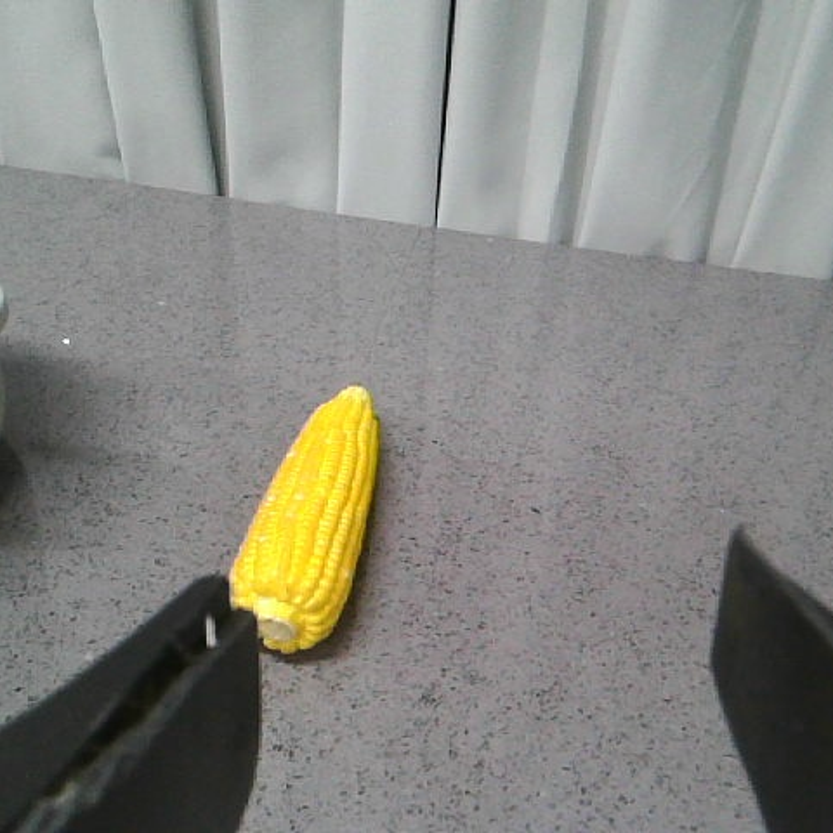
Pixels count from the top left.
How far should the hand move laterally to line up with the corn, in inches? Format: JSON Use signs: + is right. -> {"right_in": -2.9}
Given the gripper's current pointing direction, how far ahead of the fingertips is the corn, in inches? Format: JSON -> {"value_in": 9.5}
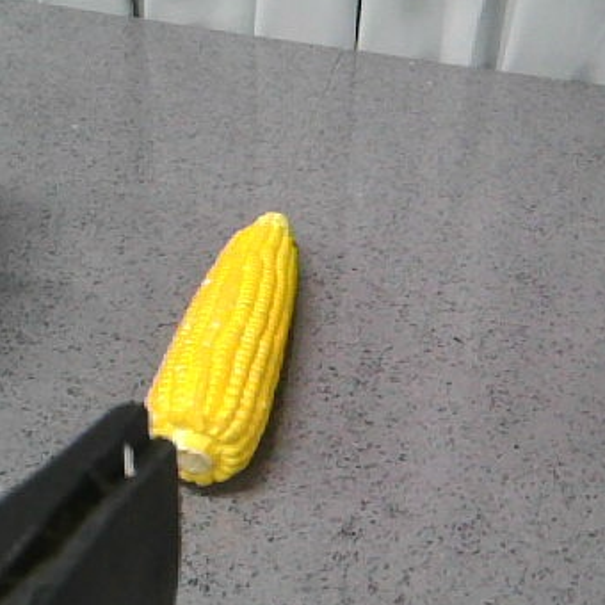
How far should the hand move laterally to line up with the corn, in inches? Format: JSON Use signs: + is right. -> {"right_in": -2.9}
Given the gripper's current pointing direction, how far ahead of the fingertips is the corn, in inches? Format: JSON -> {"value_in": 9.5}
